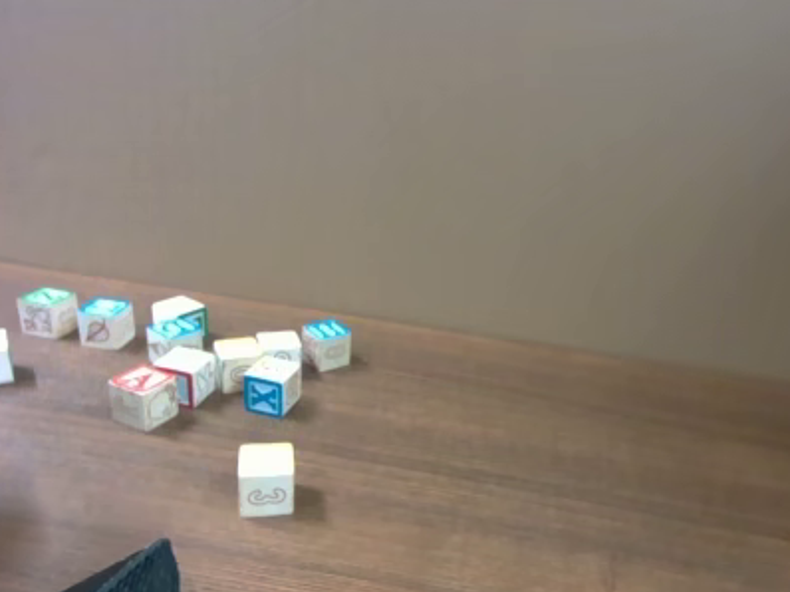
Q1. Does the width of the white picture cube located at (x=266, y=459) exceed 70 mm?
A1. no

Q2. Estimate the distance between the camera and the white picture cube located at (x=266, y=459). Use mm. A rough figure will do. Digits only.
A2. 367

